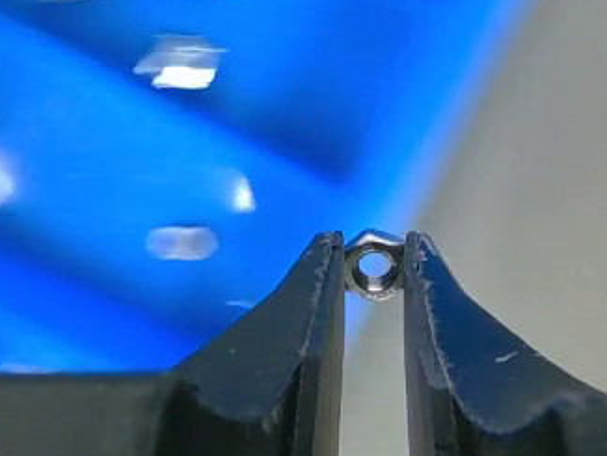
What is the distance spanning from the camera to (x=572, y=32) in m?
0.28

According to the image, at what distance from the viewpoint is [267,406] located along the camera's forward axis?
6.7cm

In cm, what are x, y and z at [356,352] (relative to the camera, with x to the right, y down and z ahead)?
(2.3, 5.1, 30.7)

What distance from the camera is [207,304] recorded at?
300 millimetres

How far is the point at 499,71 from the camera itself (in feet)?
0.94

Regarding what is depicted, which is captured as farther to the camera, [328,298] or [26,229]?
[26,229]

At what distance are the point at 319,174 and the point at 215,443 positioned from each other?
24.6cm

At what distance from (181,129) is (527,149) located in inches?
5.52

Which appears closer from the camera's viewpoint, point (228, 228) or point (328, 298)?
point (328, 298)

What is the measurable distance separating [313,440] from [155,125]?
0.736 feet

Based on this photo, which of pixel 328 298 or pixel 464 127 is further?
pixel 464 127

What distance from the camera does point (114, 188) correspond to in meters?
0.29

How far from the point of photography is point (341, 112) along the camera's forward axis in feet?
0.94

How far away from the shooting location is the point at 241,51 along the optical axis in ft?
0.92

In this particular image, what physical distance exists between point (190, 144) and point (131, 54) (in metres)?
0.04

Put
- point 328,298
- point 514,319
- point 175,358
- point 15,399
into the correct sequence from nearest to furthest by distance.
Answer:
point 15,399, point 328,298, point 175,358, point 514,319

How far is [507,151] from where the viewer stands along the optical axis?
293 millimetres

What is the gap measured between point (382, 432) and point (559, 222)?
115mm

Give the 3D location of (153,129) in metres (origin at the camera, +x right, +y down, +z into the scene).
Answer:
(-0.058, -0.039, 0.287)

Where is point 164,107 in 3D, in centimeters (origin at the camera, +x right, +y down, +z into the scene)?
(-5.4, -4.7, 28.5)

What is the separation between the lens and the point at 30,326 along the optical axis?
25.8 centimetres

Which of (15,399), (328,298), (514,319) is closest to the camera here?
(15,399)

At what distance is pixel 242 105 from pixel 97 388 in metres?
0.26
